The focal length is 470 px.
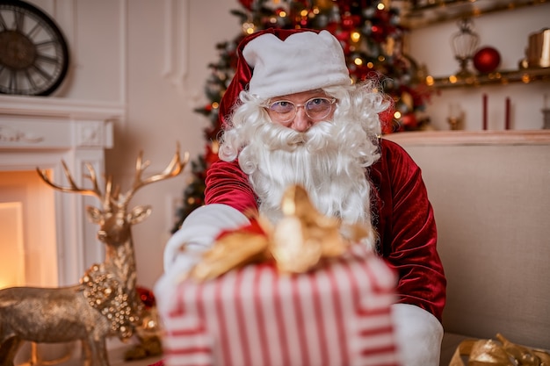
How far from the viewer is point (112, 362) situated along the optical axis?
2.62m

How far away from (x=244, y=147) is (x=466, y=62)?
2.44m

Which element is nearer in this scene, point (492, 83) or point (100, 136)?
point (100, 136)

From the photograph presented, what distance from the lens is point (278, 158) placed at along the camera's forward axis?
1.23 meters

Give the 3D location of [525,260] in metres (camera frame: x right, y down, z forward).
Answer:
(0.82, 0.25, 1.55)

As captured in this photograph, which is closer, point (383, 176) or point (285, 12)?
point (383, 176)

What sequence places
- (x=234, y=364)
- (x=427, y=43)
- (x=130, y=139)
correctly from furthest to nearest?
(x=427, y=43), (x=130, y=139), (x=234, y=364)

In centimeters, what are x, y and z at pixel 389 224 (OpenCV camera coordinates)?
(33, 12, 134)

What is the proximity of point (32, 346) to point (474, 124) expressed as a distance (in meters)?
3.09

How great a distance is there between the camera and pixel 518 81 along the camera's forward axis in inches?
120

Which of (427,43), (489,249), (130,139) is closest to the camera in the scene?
(489,249)

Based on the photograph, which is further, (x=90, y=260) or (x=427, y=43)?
(x=427, y=43)

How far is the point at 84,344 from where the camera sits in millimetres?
1873

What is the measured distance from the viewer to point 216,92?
10.2 feet

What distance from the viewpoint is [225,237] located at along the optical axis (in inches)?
27.0

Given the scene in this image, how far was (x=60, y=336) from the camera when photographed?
1802 mm

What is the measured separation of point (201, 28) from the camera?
3.35m

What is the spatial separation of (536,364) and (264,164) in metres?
0.92

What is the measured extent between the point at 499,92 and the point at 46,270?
308cm

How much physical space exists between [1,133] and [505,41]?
3085 mm

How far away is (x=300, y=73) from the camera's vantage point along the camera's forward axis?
1174mm

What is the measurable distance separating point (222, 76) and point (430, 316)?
2350mm

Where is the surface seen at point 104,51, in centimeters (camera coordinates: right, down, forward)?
(-102, -79, 282)
